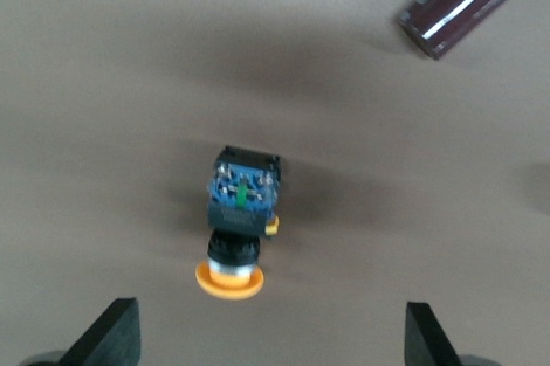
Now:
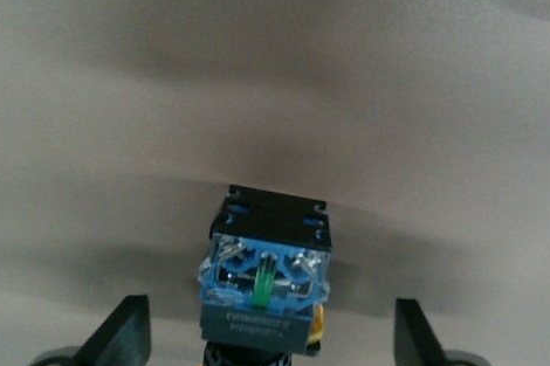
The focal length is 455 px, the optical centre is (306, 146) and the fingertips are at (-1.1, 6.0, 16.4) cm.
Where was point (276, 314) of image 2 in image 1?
[249, 211]
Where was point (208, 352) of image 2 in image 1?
[211, 240]
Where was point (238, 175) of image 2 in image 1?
[230, 139]
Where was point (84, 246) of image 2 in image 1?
[142, 183]
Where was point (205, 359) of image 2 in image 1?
[209, 245]
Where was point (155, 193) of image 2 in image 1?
[184, 150]
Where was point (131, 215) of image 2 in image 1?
[169, 163]
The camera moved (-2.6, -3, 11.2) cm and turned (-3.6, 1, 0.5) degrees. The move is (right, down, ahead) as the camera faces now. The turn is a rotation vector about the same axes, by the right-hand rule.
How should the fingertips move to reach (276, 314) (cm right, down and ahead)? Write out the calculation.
Match in image 1: (249, 211)
Lens distortion: small
Without the rotation = (249, 211) rotated by (3.6, -1, -0.5) degrees = (242, 183)
Shift in y = 183 - 314 = -131 px
Pixels from centre = 183 - 146 = 37 px
Depth = (focal length * move down - pixels from centre * move ahead) / shift = (455 * (-3) - 37 * 11.2) / (-131) = (-1365 - 414.4) / (-131) = -1779.4 / (-131) = 13.6 cm
Right of the camera = (x - centre x) * depth / focal length = (276 - 306) * 13.6 / 455 = -0.9 cm
Down from the camera = (y - centre y) * depth / focal length = (314 - 146) * 13.6 / 455 = 5.0 cm
From the fingertips = (right, down, depth) - fingertips = (-0.9, 5.0, 13.6) - (-1.1, 6.0, 16.4) = (0.2, -1.0, -2.8) cm
Between the fingers? maybe
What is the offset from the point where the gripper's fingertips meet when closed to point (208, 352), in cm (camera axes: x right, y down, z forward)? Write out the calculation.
Match in image 1: (211, 240)
Lens distortion: small
Without the rotation = (211, 240) rotated by (3.6, -1, -0.5) degrees = (204, 212)
Shift in y = 212 - 352 = -140 px
Pixels from centre = 212 - 146 = 66 px
Depth = (focal length * move down - pixels from centre * move ahead) / shift = (455 * (-3) - 66 * 11.2) / (-140) = (-1365 - 739.2) / (-140) = -2104.2 / (-140) = 15.0 cm
Right of the camera = (x - centre x) * depth / focal length = (208 - 306) * 15.0 / 455 = -3.2 cm
Down from the camera = (y - centre y) * depth / focal length = (352 - 146) * 15.0 / 455 = 6.8 cm
From the fingertips = (right, down, depth) - fingertips = (-3.2, 6.8, 15.0) - (-1.1, 6.0, 16.4) = (-2.1, 0.8, -1.4) cm
Between the fingers? maybe
